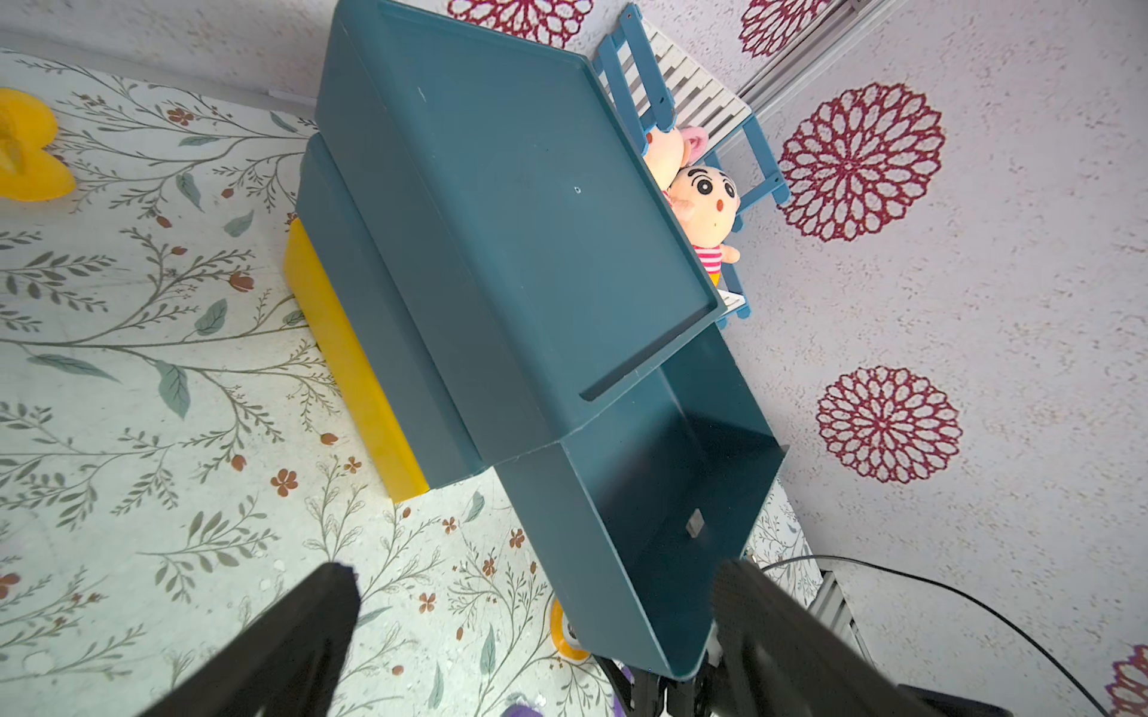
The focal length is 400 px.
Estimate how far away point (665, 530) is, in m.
0.27
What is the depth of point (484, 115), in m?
0.20
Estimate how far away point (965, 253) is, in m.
0.54
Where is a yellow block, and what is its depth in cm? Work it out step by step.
Position in the image: (365, 397)
Opposite edges: (288, 238), (412, 497)
Span in the image = √((412 - 288)² + (497 - 238)²) = 287 px
Real span ≈ 19.3 cm
Distance from the camera = focal length × real span / span in the image = 400 × 19.3 / 287 = 26.9 cm
